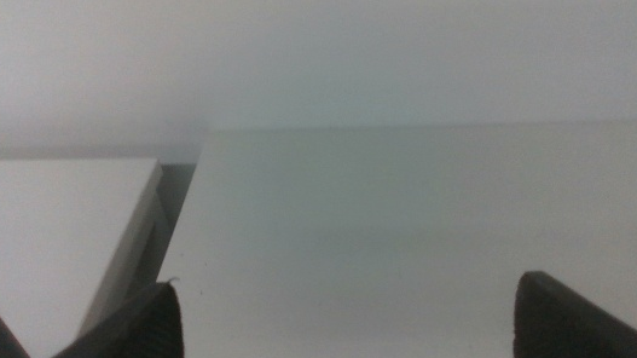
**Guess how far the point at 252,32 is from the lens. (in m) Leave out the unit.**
0.692

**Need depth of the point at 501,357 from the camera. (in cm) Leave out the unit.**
47.1

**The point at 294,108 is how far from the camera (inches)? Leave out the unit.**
29.8

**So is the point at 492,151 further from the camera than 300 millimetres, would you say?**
Yes.

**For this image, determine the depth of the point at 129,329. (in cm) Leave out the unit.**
9.5

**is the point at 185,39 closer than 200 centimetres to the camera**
Yes.

